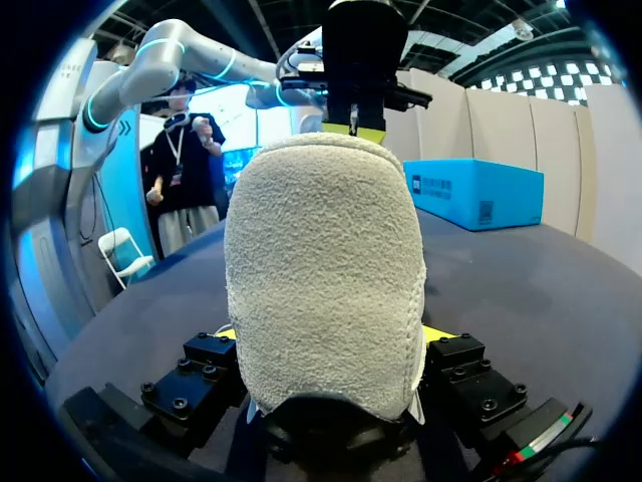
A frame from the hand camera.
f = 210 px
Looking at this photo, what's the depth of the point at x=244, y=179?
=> About 6.3cm from the camera.
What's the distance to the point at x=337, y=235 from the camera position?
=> That's 5.9cm.
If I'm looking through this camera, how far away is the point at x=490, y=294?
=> Maybe 16.9cm.
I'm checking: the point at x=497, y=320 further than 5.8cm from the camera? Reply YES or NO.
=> YES
